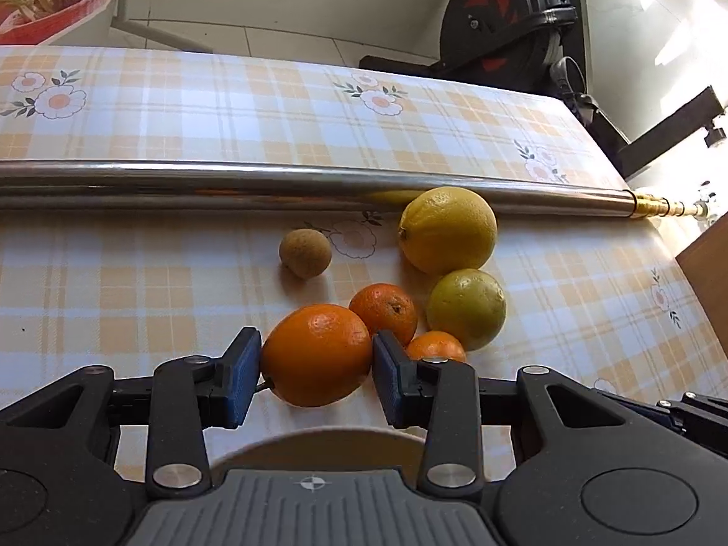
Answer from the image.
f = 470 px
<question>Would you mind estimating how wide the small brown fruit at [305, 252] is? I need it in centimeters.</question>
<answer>About 3 cm.</answer>
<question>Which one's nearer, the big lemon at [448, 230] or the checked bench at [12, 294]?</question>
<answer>That's the checked bench.</answer>
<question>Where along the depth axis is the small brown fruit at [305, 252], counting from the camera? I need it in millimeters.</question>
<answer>Around 251 mm.</answer>
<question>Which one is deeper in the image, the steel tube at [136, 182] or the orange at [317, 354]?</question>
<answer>The more distant is the steel tube.</answer>
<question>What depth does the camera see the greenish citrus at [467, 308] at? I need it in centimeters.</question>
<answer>Approximately 24 cm.</answer>
